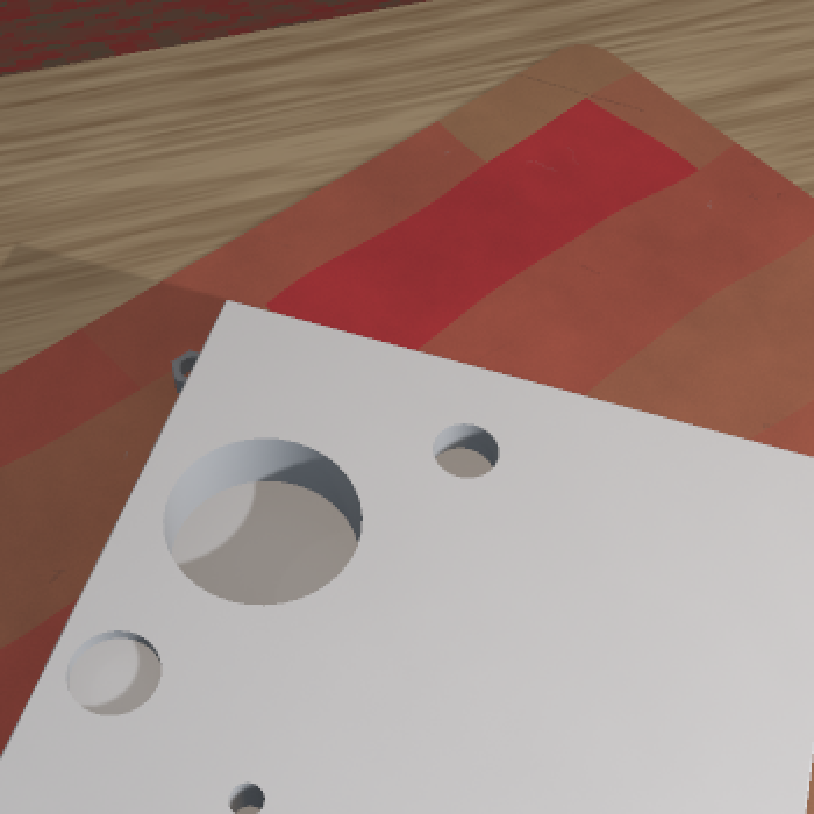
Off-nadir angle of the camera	37 deg
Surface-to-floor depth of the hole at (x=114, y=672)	4mm
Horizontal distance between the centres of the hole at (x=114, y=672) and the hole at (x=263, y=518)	55mm
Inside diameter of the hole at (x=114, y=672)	22mm
